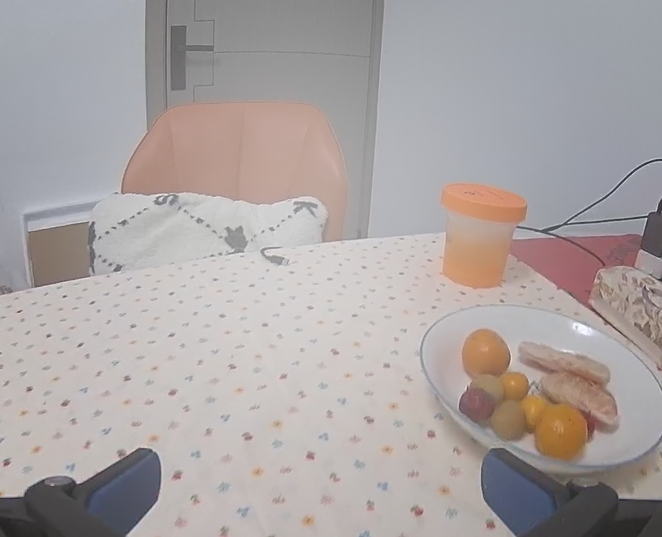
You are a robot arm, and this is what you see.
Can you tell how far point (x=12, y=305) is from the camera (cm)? 46.6
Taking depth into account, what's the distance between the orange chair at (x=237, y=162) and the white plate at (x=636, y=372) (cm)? 87.1
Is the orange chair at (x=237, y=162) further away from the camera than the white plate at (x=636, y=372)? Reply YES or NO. YES
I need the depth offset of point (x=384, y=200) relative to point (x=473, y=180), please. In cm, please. 50.4
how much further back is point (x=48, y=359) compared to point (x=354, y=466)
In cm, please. 8.7
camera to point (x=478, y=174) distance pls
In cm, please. 139.6
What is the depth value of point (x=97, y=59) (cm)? 140.9
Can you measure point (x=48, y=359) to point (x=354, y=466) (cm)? 28.7
